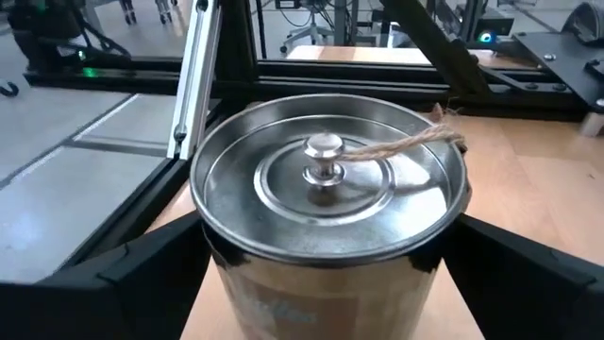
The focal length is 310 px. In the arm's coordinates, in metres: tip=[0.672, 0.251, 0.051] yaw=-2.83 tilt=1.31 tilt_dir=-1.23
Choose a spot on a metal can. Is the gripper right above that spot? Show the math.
Metal can: at (324, 229)
Where the gripper would land: (330, 220)
Offset right in the image ≈ -0.003 m
Offset up in the image ≈ -0.021 m
Image right, in the arm's axes = (cos(yaw), sin(yaw)) = (cos(-2.83), sin(-2.83)) = (-0.952, -0.307)
Image up, in the arm's axes = (-sin(yaw), cos(yaw)) = (0.307, -0.952)
Move = offset right × image right + offset up × image up = -0.003 × (-0.952, -0.307) + (-0.021) × (0.307, -0.952) = (-0.004, 0.021) m
Goal = tip + move = (0.672, 0.251) + (-0.004, 0.021) = (0.668, 0.272) m
Length of the move = √((-0.004)² + 0.021²) = 0.021 m
Lined up (within 0.02 m)? 0.021 ≥ 0.02, so no
